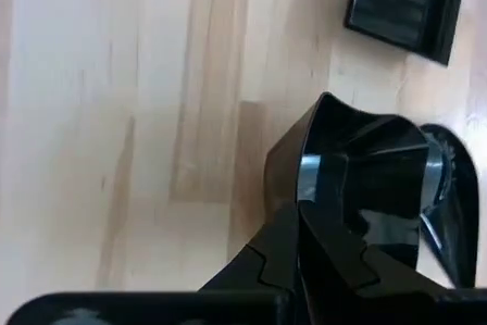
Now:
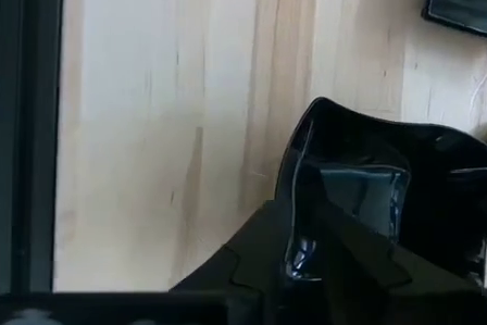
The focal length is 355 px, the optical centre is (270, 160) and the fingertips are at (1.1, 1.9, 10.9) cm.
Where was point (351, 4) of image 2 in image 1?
[282, 10]
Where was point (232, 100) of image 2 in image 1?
[165, 94]
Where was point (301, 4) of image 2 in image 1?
[234, 7]
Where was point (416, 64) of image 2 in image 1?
[341, 70]
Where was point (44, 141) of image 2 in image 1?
out of view
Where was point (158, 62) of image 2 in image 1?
[90, 54]
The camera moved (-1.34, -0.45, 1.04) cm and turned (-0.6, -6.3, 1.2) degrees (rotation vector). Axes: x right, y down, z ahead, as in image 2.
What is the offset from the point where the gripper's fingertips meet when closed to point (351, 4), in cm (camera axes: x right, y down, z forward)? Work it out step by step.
Match in image 1: (282, 10)
Lens distortion: small
Without the rotation = (282, 10) rotated by (0.6, 6.3, -1.2) degrees = (318, 4)
Parallax in x = 318 - 351 = -33 px
Pixels from centre = 318 - 270 = 48 px
Depth = (focal length * move right - pixels from centre * move ahead) / parallax = (355 * (-1.34) - 48 * 1.04) / (-33) = (-475.7 - 49.92) / (-33) = -525.62 / (-33) = 15.9 cm
Right of the camera = (x - centre x) * depth / focal length = (351 - 270) * 15.9 / 355 = 3.6 cm
Down from the camera = (y - centre y) * depth / focal length = (4 - 160) * 15.9 / 355 = -7.0 cm
Offset = (right, down, depth) - fingertips = (3.6, -7.0, 15.9) - (1.1, 1.9, 10.9) = (2.5, -8.9, 5.0) cm
Would closing now pinch that exact spot? no
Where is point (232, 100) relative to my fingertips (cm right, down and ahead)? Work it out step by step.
Match in image 1: (165, 94)
Lens distortion: small
Without the rotation = (165, 94) rotated by (0.6, 6.3, -1.2) degrees = (205, 94)
Parallax in x = 205 - 232 = -27 px
Pixels from centre = 205 - 270 = -65 px
Depth = (focal length * move right - pixels from centre * move ahead) / parallax = (355 * (-1.34) - (-65) * 1.04) / (-27) = (-475.7 - (-67.6)) / (-27) = -408.1 / (-27) = 15.1 cm
Right of the camera = (x - centre x) * depth / focal length = (232 - 270) * 15.1 / 355 = -1.6 cm
Down from the camera = (y - centre y) * depth / focal length = (100 - 160) * 15.1 / 355 = -2.6 cm
Offset = (right, down, depth) - fingertips = (-1.6, -2.6, 15.1) - (1.1, 1.9, 10.9) = (-2.7, -4.5, 4.2) cm
Would closing now pinch that exact spot? no
